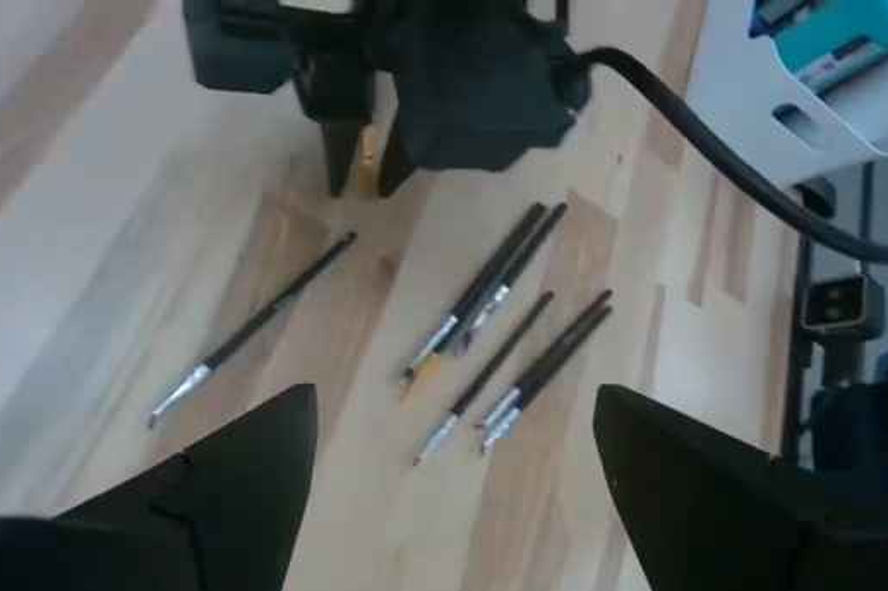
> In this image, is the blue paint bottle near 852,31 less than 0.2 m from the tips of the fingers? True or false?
False
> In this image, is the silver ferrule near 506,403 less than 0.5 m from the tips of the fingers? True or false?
True
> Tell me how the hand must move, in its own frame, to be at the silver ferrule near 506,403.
Right: 0.040 m / down: 0.100 m / forward: 0.182 m
